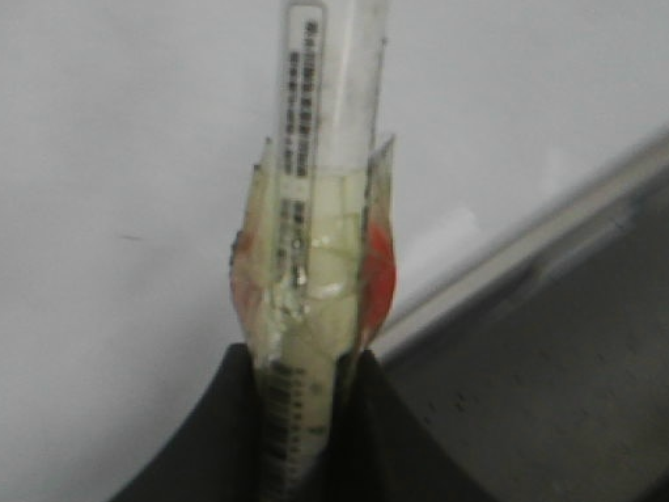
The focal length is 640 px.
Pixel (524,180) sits 0.266m from the camera.
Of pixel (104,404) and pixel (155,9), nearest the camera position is pixel (155,9).
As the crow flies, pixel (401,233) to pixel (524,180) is 0.056m.
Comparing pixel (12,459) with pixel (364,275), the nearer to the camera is pixel (364,275).
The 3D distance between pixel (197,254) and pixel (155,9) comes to 0.084m.
